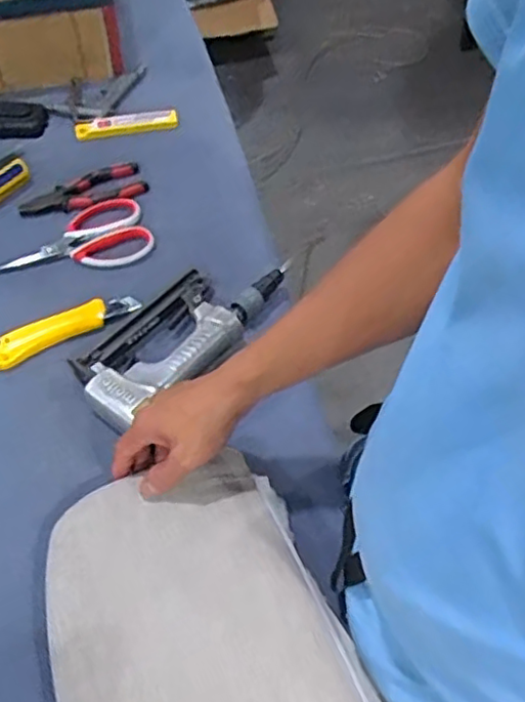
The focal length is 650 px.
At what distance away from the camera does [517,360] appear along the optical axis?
27.8cm

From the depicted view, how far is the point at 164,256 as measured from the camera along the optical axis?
77.0 cm

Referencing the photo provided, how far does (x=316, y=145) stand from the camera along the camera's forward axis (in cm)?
206.6

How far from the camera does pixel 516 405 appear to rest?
27.8cm

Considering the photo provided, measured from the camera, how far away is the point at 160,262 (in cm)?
76.3

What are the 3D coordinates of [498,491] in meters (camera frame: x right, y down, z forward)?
(0.103, 0.062, 0.286)

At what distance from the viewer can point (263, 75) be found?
216.9 centimetres

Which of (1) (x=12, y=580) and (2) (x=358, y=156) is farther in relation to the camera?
(2) (x=358, y=156)

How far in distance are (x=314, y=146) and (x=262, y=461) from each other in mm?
1613

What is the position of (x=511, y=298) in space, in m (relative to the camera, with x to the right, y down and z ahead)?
(0.105, -0.021, 0.286)

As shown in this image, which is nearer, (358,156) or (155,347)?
(155,347)

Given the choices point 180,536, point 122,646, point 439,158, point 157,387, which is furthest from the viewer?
point 439,158

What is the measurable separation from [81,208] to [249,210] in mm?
204

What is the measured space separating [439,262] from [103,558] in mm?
344

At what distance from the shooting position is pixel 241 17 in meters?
2.156

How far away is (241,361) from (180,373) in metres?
0.168

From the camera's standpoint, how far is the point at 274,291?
2.433ft

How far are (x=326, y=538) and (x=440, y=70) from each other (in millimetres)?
1950

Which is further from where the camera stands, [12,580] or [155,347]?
[155,347]

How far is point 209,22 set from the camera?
208.5 centimetres

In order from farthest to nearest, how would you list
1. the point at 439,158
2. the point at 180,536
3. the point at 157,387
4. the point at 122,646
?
the point at 439,158
the point at 157,387
the point at 180,536
the point at 122,646

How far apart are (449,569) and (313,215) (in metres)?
1.663

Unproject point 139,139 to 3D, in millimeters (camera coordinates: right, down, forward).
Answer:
(-162, -272, 883)
